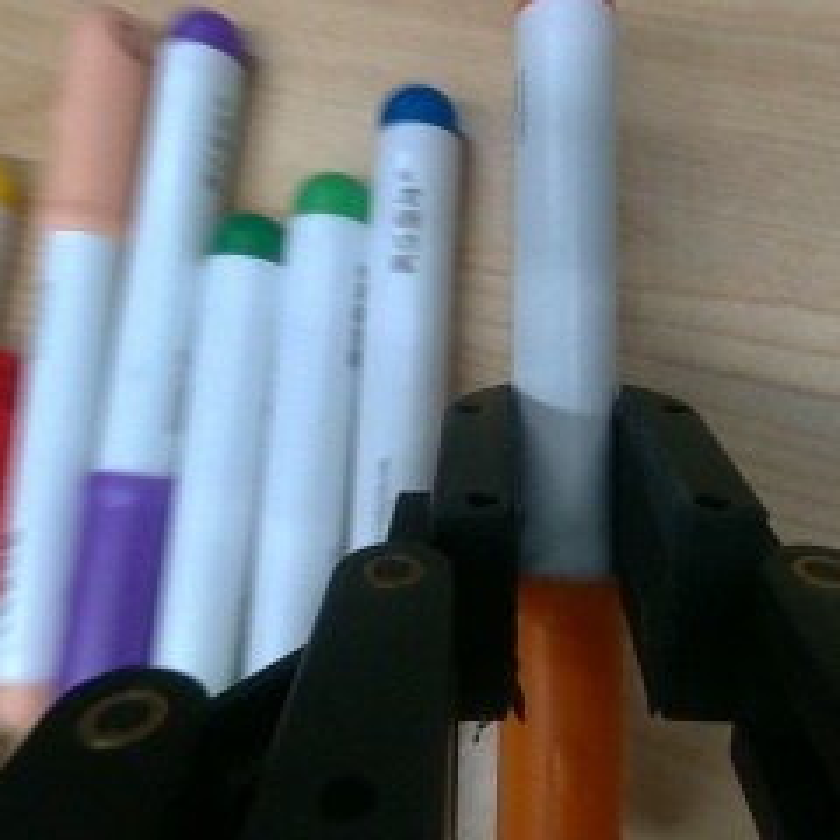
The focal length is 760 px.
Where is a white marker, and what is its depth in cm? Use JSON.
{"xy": [414, 197], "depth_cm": 12.7}
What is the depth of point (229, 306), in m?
0.13
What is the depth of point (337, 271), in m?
0.13
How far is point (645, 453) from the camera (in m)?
0.09
